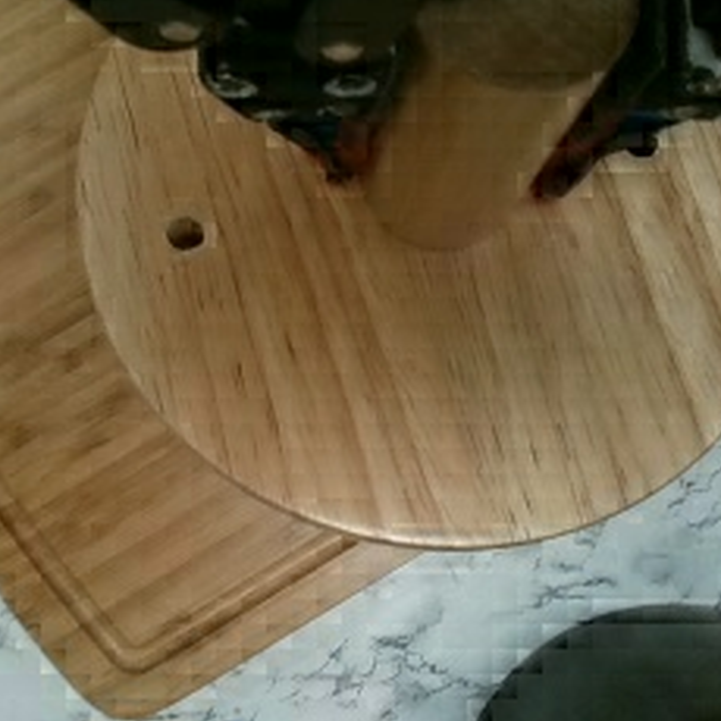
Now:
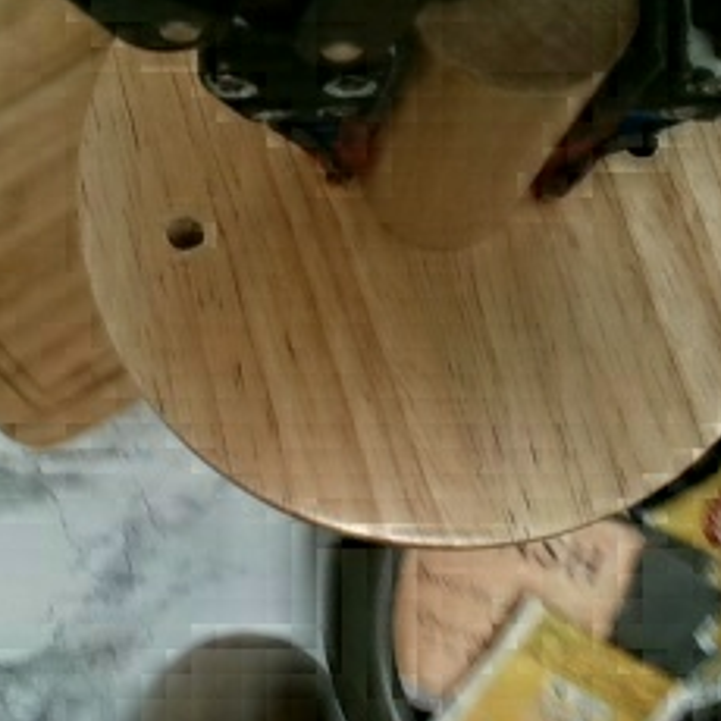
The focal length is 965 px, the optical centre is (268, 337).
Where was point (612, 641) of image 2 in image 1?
out of view
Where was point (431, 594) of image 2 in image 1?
out of view
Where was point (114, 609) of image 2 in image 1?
out of view
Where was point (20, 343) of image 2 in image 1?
[102, 586]
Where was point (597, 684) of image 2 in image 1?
out of view
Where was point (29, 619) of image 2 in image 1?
out of view
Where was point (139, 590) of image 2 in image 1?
out of view
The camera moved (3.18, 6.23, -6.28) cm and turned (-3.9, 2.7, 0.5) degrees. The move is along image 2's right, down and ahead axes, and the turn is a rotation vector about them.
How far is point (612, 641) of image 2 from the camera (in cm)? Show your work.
Same point in image 1: out of view, so can't triangulate
Depth ≈ 28.3 cm
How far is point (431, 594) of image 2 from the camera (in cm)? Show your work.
Same point in image 1: out of view, so can't triangulate
Depth ≈ 28.1 cm
